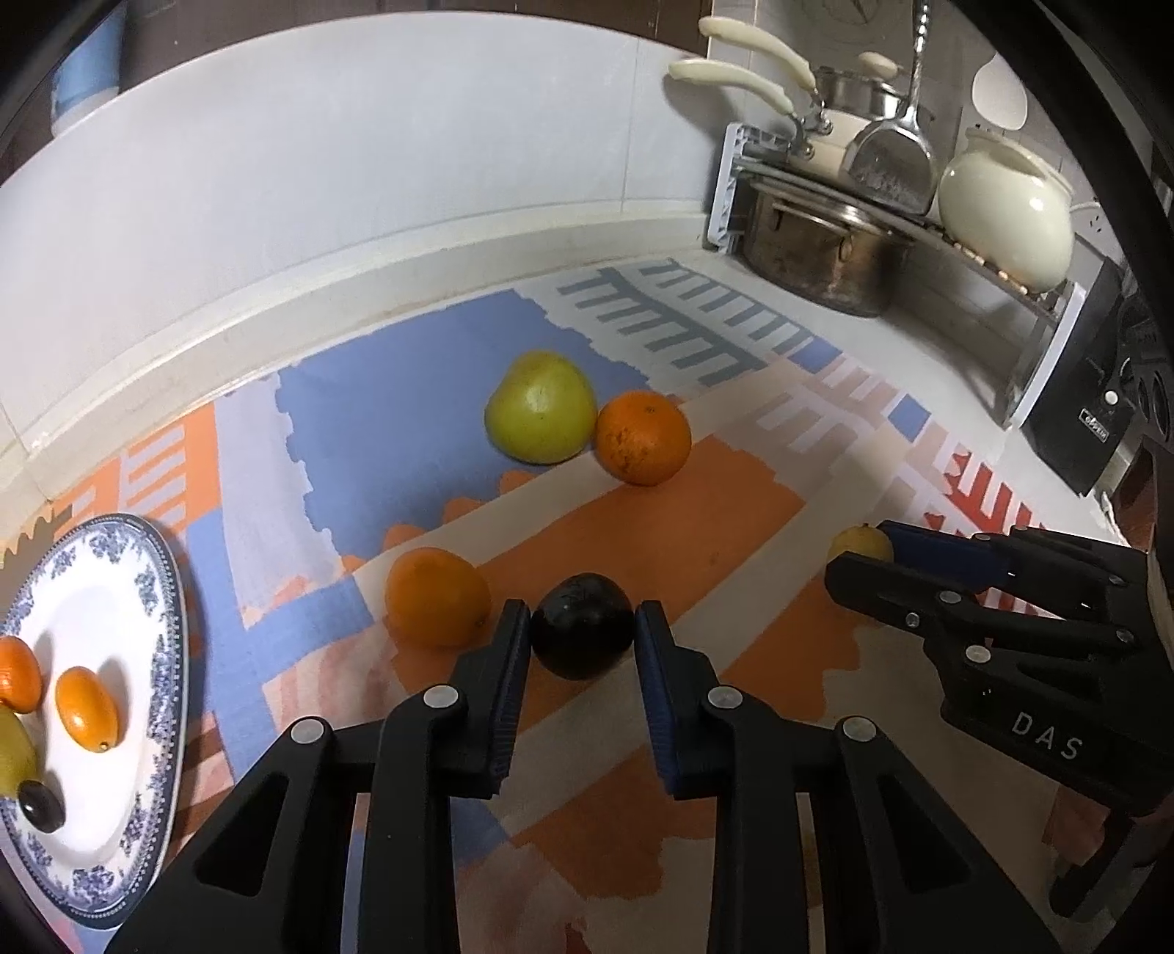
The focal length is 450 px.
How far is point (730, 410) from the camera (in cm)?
24.0
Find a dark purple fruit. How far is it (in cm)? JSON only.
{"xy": [580, 626], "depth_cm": 10.7}
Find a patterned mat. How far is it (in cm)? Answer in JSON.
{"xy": [660, 529], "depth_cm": 18.0}
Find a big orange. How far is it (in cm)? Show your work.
Pixel: (643, 439)
Edge pixels: (593, 438), (692, 438)
Span in the image = 692 − 593 = 99 px
Actual span ≈ 4.2 cm
Depth = focal length × actual span / span in the image = 450 × 4.2 / 99 = 19.1 cm
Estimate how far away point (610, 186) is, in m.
0.36
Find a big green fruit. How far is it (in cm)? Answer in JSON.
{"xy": [540, 408], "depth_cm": 17.4}
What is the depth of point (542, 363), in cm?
17.7
